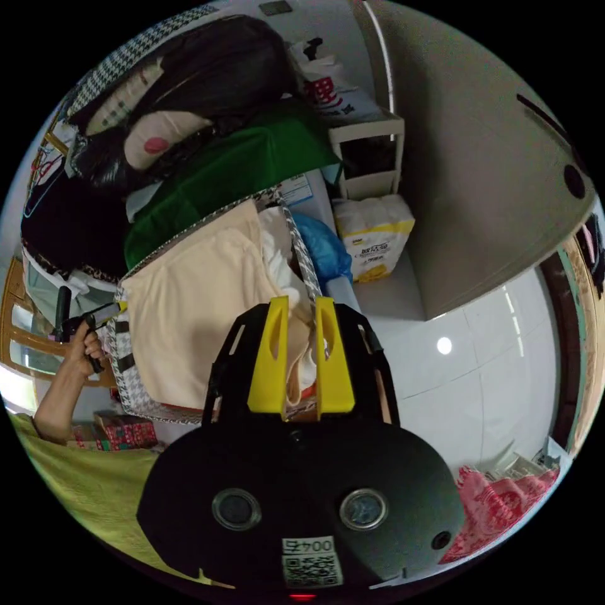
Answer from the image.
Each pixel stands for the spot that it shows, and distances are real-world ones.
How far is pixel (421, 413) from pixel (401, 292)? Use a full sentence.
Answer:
Measured point to point, pixel (421, 413) and pixel (401, 292) are 29.2 in apart.
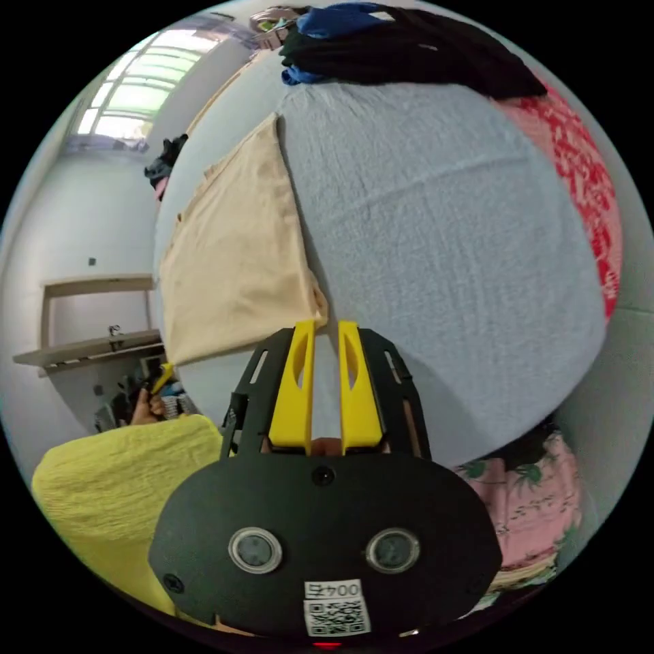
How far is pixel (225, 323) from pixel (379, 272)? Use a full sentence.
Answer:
Measured point to point, pixel (225, 323) and pixel (379, 272) are 10.9 in apart.
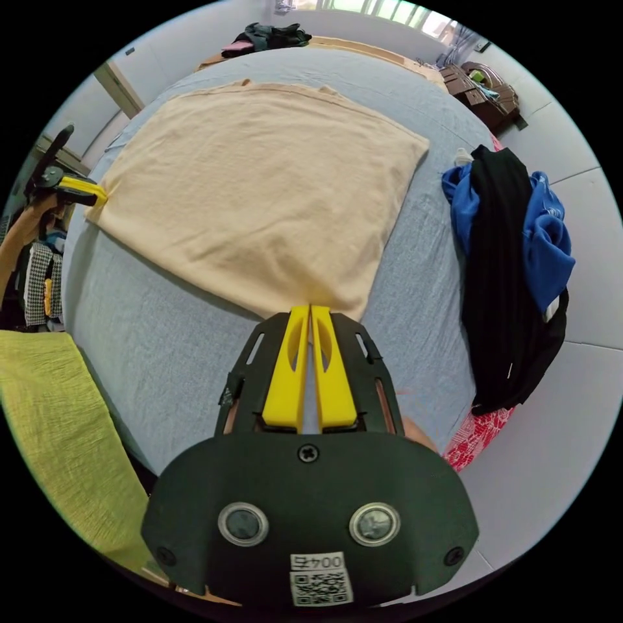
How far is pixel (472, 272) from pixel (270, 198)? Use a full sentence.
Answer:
Measured point to point, pixel (472, 272) and pixel (270, 198) are 12.2 in apart.
